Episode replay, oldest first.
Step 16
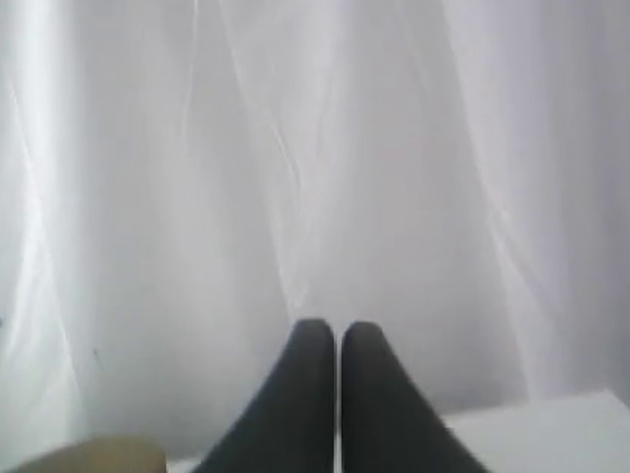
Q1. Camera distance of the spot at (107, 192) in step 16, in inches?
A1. About 31 inches

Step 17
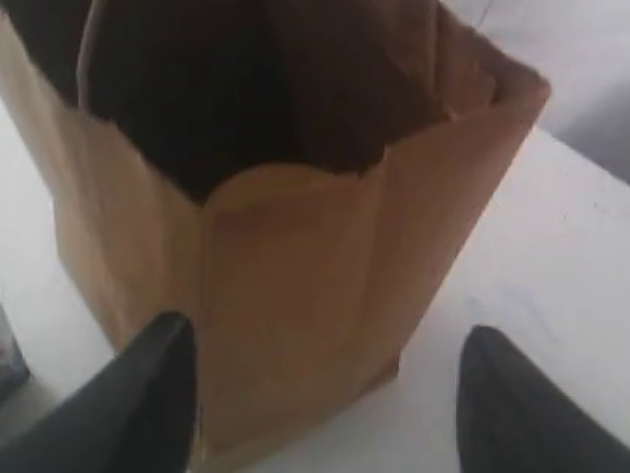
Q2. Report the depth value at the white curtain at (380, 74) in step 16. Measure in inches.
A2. About 30 inches

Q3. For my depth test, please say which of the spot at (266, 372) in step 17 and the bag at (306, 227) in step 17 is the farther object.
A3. The spot at (266, 372) in step 17

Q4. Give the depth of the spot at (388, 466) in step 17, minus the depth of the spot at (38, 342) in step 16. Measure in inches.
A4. -16 inches

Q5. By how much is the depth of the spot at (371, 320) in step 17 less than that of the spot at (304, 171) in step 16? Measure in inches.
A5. 16 inches

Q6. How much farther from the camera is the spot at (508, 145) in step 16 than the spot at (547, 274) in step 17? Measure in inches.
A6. 9 inches

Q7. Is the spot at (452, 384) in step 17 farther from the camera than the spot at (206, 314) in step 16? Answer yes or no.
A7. No

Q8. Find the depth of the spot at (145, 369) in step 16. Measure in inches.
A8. About 33 inches

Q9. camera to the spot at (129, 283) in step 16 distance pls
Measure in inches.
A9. About 32 inches

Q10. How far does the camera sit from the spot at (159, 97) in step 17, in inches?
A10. About 18 inches

